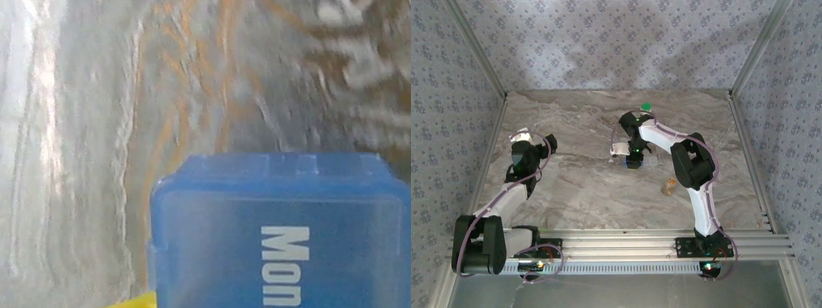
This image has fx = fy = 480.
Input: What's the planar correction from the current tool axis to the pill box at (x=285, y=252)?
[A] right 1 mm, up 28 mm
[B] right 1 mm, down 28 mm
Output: A
